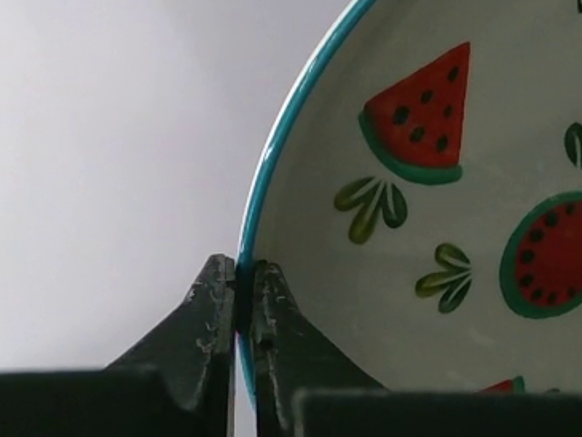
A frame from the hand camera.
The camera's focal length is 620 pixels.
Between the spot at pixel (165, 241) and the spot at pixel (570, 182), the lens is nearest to the spot at pixel (570, 182).
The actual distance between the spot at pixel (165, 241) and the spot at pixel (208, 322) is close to 680 millimetres.
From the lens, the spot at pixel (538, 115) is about 151 millimetres away.
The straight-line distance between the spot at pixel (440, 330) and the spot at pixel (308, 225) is 53 millimetres.
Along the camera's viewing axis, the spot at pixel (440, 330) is 166 millimetres out.
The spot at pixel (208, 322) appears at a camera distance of 103 millimetres.
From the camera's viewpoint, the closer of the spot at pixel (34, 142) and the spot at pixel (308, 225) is the spot at pixel (308, 225).
